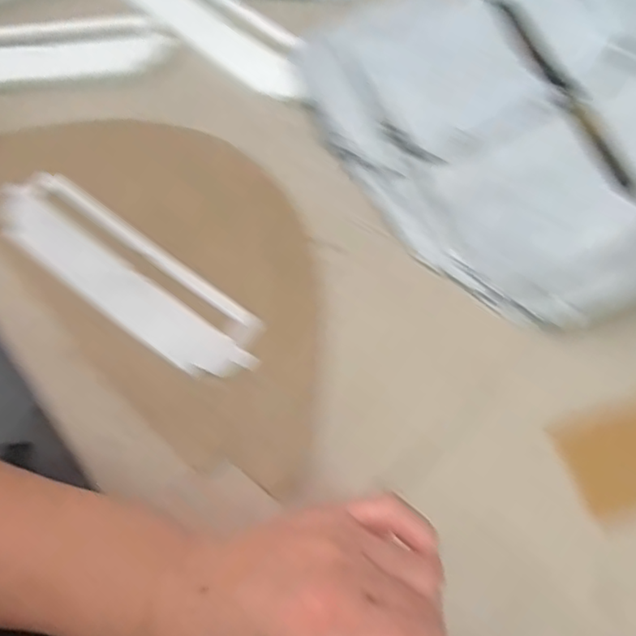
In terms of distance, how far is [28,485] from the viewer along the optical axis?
0.956ft

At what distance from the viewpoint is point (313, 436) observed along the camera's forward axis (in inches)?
13.54

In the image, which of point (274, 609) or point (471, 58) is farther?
point (471, 58)

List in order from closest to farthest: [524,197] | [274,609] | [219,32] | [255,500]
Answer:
[274,609] → [255,500] → [524,197] → [219,32]

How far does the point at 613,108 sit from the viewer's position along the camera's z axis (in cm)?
35.1

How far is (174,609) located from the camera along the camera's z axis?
248mm

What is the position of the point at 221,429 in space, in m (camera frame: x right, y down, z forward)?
(-0.054, 0.060, 0.337)

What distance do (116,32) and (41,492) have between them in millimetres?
317

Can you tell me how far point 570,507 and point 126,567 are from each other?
0.750 feet

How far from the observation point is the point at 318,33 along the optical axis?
16.31 inches

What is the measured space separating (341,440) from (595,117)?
9.14 inches

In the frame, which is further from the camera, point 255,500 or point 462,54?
point 462,54

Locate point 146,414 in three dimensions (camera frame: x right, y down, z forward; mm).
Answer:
(-97, 53, 335)

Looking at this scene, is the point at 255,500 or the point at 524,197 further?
the point at 524,197

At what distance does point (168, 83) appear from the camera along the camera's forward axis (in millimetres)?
404

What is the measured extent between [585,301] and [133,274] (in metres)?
0.264

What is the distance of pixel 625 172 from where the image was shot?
347 mm

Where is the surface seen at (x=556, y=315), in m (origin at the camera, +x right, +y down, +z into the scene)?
(0.133, -0.004, 0.364)

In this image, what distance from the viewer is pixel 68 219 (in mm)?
372

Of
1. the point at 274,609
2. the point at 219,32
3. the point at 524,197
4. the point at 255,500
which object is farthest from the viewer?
the point at 219,32

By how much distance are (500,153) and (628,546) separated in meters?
0.217

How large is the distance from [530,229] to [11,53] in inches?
15.02

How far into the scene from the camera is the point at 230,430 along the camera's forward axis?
0.338 meters
